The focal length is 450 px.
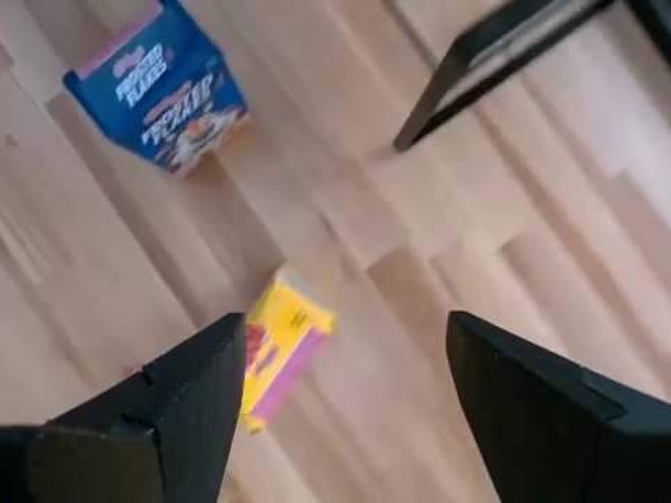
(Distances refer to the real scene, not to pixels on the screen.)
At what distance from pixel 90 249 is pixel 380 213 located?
22.8 cm

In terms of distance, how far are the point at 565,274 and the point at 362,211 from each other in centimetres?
16.2

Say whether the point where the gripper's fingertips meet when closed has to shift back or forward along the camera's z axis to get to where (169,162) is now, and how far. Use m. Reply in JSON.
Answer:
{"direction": "forward", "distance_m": 0.193}

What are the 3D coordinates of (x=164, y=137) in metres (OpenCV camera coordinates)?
(-0.103, -0.068, 0.265)

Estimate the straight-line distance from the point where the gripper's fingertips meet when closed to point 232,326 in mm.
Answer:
30

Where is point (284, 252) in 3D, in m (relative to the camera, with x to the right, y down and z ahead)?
(-0.040, 0.001, 0.348)

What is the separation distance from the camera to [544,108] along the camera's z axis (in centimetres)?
35.3

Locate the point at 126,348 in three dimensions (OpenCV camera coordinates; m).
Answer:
(-0.164, 0.076, 0.345)

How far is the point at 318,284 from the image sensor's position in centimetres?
34.9

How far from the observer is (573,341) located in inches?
14.04

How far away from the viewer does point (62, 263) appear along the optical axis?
0.342 m

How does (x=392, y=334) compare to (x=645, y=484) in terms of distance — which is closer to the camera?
(x=645, y=484)

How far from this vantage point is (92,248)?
343 mm

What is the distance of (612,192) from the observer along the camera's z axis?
356 mm

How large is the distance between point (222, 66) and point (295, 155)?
0.362 ft

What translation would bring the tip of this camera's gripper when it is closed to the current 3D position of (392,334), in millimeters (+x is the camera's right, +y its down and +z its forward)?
(39, 45, 242)

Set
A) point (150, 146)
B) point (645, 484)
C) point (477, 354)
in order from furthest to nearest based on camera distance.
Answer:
1. point (150, 146)
2. point (477, 354)
3. point (645, 484)

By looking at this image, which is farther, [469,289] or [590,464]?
[469,289]

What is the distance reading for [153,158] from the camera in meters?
0.278

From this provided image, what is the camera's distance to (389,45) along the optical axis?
349mm

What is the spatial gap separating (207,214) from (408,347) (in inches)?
7.31

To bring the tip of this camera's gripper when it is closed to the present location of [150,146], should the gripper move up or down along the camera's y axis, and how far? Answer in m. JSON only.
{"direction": "up", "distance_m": 0.081}

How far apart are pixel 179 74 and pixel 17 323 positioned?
0.834 feet

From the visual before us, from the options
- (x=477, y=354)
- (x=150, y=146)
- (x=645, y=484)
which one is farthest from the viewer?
(x=150, y=146)

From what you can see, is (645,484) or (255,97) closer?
(645,484)

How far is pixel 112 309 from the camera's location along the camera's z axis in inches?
13.54

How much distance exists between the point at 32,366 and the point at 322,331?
26.4 cm
